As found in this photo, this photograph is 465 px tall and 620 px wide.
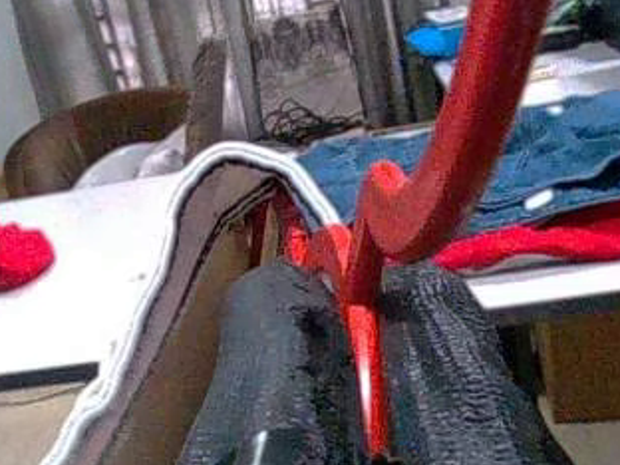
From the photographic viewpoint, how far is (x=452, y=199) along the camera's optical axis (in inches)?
2.34

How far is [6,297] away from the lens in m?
0.81

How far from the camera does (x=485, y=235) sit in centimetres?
63.3

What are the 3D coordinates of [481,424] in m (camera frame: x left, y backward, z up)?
(-0.013, -0.062, -0.015)

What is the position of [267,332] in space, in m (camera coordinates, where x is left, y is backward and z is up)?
(0.004, -0.074, -0.009)

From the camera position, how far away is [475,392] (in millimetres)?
64

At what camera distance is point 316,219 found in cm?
11.0

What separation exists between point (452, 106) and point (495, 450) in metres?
0.03

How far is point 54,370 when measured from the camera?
0.61 m

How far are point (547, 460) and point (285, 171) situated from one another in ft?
0.24

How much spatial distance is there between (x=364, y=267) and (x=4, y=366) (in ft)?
2.00

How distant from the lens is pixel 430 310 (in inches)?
2.93

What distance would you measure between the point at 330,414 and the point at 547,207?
23.65 inches

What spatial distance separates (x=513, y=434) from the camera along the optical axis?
0.06 metres

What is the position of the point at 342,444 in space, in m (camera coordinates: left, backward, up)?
(-0.003, -0.063, -0.017)

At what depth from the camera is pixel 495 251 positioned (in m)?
0.61
